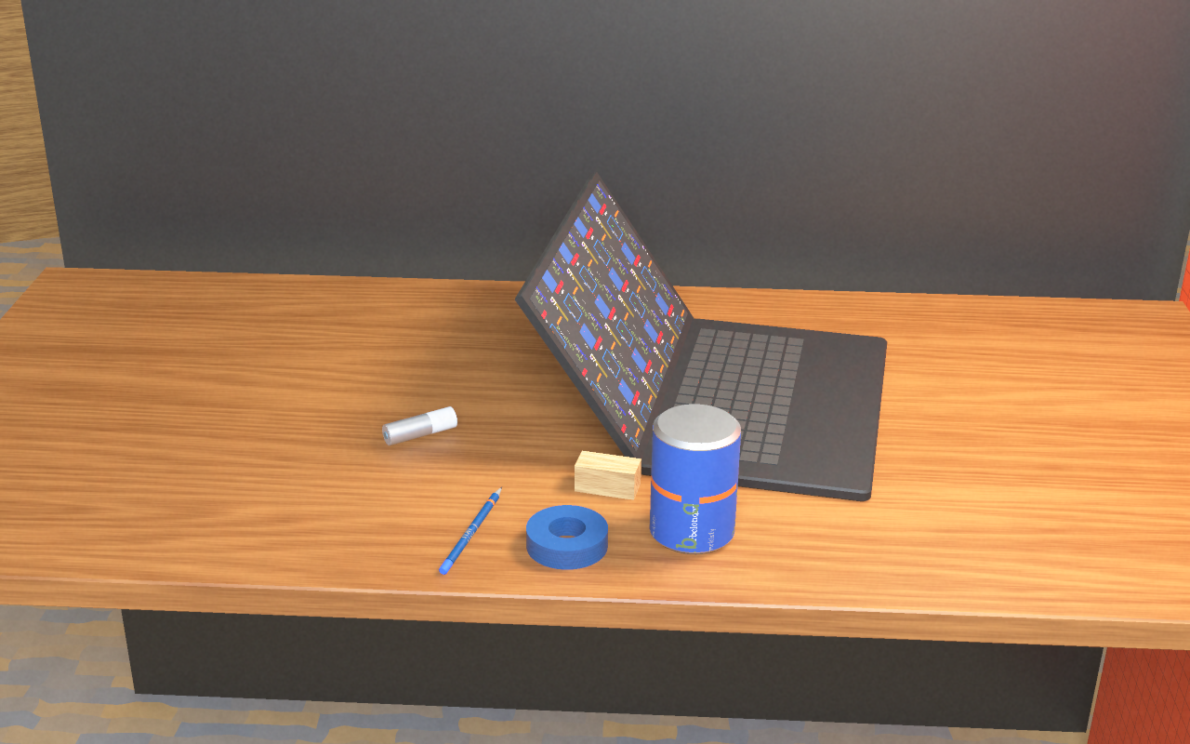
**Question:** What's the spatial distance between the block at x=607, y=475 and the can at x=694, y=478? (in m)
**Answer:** 0.13

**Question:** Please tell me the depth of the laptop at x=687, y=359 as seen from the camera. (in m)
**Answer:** 1.61

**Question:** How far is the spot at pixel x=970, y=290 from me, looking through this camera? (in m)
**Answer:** 1.87

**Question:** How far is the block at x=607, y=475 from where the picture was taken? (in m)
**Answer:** 1.39

